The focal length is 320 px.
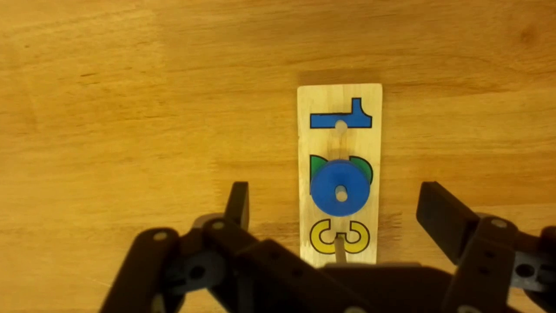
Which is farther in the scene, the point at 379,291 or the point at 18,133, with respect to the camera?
the point at 18,133

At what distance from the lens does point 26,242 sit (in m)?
0.270

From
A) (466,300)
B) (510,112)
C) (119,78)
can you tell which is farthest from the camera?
(119,78)

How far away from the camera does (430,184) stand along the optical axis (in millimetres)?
152

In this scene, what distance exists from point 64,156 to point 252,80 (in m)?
0.160

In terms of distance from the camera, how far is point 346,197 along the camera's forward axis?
0.202 meters

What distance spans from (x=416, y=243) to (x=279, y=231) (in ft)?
0.325

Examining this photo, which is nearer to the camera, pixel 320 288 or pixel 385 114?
pixel 320 288

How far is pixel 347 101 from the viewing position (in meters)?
0.207

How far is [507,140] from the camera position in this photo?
20.6cm

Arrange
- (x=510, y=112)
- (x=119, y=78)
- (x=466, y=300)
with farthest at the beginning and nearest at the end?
(x=119, y=78)
(x=510, y=112)
(x=466, y=300)

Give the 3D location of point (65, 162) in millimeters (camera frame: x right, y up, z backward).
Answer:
(-165, -4, -248)

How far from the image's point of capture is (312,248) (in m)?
0.234

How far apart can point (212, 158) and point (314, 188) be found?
7.8 cm

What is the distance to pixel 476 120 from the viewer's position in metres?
0.206

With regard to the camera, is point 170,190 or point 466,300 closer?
point 466,300

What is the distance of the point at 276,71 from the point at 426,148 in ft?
0.372

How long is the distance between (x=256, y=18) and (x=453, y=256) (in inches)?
6.88

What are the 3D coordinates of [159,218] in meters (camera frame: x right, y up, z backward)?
(-0.093, -0.048, -0.250)

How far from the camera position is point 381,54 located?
0.204 m

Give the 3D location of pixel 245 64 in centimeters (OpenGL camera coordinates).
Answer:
(-2.2, 6.3, -21.5)

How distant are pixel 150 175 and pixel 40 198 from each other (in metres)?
0.099

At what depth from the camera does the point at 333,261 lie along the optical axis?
0.233m
